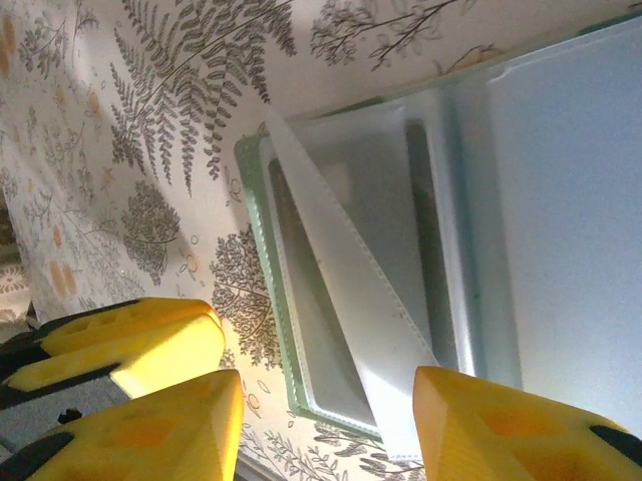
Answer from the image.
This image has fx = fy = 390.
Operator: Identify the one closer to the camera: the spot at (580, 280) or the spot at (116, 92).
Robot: the spot at (580, 280)
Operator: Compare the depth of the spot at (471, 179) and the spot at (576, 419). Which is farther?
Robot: the spot at (471, 179)
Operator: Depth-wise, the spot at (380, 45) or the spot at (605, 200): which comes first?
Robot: the spot at (605, 200)
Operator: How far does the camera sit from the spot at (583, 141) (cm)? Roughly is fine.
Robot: 8 centimeters
